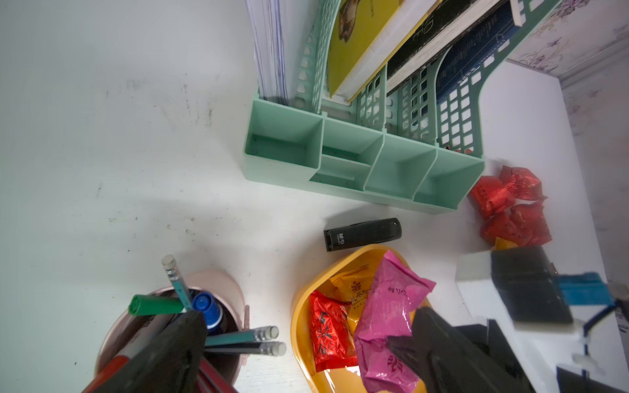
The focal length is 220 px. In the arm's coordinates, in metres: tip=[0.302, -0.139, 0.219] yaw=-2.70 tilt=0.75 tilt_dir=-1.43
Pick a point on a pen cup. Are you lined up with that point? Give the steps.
Pen cup: at (116, 341)
Spot straight below the gripper: (268, 272)
Error right in the image ≈ -0.117 m
Error up in the image ≈ -0.034 m
Image right, in the arm's axes = (cos(yaw), sin(yaw)) = (cos(-2.70), sin(-2.70)) = (-0.904, -0.427)
Image up, in the arm's axes = (-sin(yaw), cos(yaw)) = (0.427, -0.904)
Move = error right × image right + error up × image up = -0.117 × (-0.904, -0.427) + (-0.034) × (0.427, -0.904) = (0.091, 0.081) m
Target = tip + move = (0.302, -0.139) + (0.091, 0.081) = (0.393, -0.058) m
Length of the move = √(0.091² + 0.081²) = 0.122 m
Lined up (within 0.02 m)? 0.122 ≥ 0.02, so no
